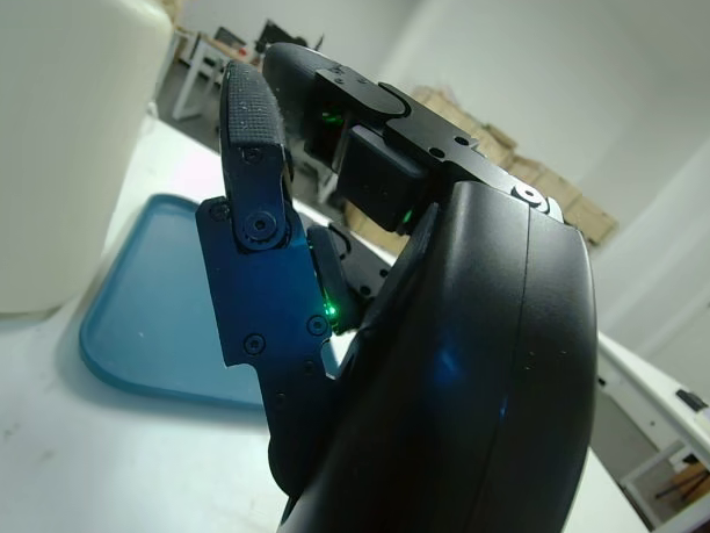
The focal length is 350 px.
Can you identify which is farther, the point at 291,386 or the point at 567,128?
the point at 567,128

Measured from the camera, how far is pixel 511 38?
3.095 meters

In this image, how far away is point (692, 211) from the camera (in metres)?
2.842

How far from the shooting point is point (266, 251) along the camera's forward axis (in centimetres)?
7.8

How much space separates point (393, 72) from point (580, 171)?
2042 millimetres

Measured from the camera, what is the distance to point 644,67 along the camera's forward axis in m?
3.106

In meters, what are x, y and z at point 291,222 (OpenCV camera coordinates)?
(-0.015, -0.010, 0.080)

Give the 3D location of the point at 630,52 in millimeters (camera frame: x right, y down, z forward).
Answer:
(2460, -1905, 3069)

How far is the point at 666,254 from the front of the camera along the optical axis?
2962 mm

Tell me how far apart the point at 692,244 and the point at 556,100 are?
167.0cm

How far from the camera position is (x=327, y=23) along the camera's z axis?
3.344 m

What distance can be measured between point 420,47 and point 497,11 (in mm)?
701

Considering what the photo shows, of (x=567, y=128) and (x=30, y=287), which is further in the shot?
(x=567, y=128)

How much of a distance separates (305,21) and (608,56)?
2.802 m

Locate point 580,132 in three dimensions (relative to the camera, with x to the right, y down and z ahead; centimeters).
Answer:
(212.7, -125.8, 329.9)

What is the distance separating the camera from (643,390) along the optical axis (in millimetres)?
1117

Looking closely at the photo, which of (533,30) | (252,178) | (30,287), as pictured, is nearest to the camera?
(252,178)

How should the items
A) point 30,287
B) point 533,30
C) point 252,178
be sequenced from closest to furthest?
point 252,178 < point 30,287 < point 533,30

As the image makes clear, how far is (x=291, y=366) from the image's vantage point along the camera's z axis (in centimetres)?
7.8

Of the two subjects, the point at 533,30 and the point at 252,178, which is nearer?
the point at 252,178

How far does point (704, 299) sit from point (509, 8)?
2.939m

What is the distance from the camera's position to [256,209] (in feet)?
0.253
